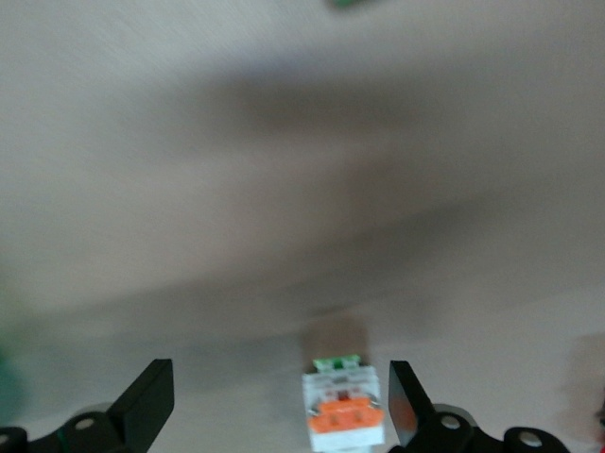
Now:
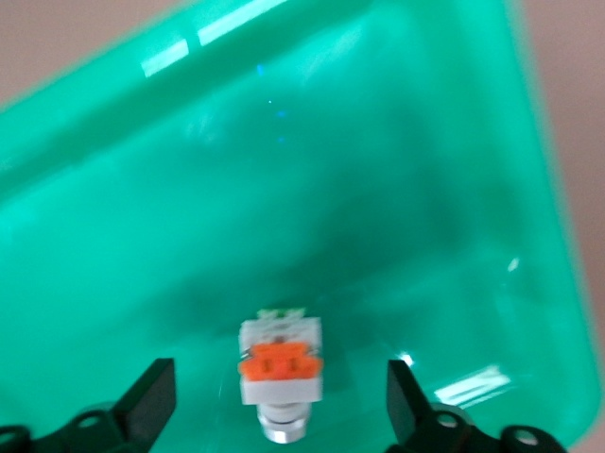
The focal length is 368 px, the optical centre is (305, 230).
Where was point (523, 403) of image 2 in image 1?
out of view
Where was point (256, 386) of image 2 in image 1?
moved
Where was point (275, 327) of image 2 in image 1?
moved
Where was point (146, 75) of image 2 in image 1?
out of view
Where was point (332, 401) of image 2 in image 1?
out of view
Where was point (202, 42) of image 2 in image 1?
out of view
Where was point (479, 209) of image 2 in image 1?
out of view
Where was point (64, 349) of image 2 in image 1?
out of view
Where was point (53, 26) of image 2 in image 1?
out of view
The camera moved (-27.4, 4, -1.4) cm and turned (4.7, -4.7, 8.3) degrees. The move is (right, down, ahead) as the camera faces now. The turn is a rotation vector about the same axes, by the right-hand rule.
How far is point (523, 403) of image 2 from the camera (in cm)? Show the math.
Same point in image 1: out of view, so can't triangulate
Depth by eye: about 20.2 cm
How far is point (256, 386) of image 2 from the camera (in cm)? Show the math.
Same point in image 1: it moved, so can't triangulate
Depth by eye: about 16.7 cm
